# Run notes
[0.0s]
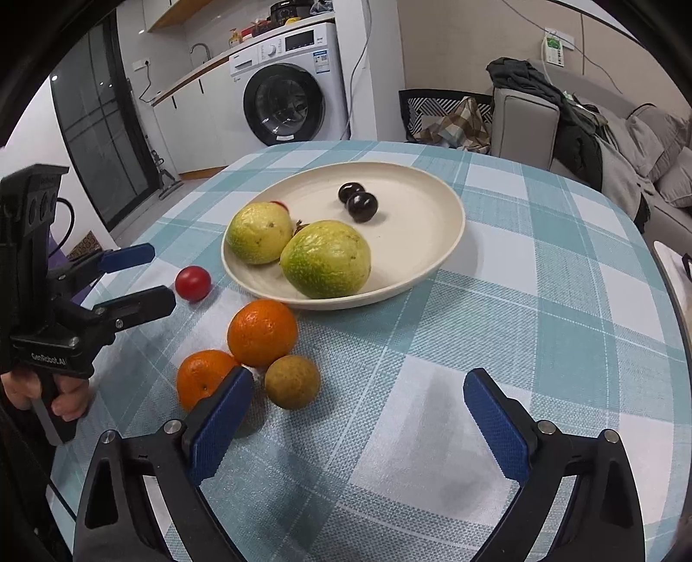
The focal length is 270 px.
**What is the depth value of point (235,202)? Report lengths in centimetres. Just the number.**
30

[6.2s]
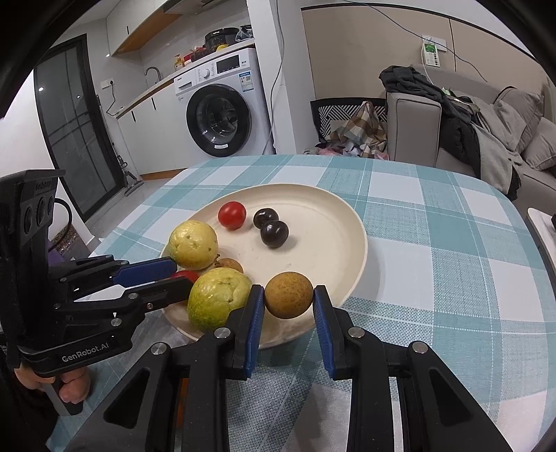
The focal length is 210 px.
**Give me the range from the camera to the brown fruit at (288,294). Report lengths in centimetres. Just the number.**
11

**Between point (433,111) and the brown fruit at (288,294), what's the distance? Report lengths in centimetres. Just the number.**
83

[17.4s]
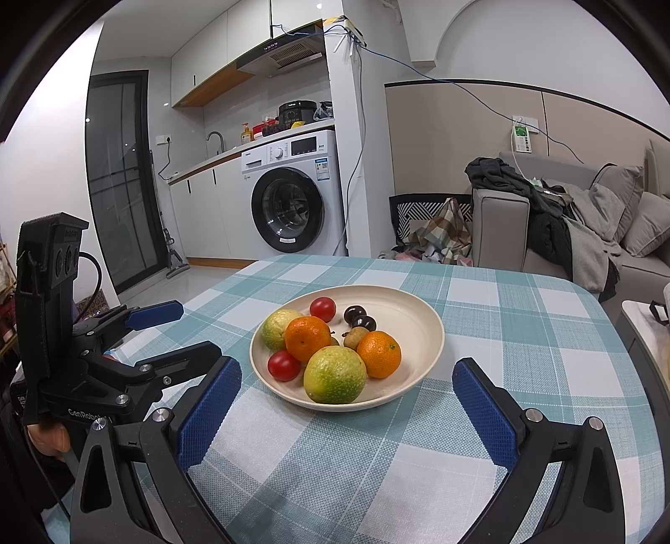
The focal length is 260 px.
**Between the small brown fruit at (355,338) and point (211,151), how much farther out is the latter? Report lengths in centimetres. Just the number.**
181

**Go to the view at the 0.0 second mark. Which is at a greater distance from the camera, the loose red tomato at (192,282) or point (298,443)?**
loose red tomato at (192,282)

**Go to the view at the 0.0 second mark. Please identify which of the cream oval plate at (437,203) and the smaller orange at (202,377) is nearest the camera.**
smaller orange

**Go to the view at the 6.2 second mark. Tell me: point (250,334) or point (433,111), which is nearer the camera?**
point (250,334)

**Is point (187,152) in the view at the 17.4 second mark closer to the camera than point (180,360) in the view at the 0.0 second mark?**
no

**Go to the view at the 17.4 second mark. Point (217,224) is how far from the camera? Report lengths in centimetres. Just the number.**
174

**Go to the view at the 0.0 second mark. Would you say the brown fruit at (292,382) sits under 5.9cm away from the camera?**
no

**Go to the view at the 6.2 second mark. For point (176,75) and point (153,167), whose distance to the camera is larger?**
point (153,167)

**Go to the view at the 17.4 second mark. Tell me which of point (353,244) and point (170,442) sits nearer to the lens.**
point (170,442)

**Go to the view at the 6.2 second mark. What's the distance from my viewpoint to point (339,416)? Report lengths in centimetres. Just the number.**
9

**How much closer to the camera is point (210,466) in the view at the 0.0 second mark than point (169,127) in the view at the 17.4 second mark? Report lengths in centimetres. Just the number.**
155

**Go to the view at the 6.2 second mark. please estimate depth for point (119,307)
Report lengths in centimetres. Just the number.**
9

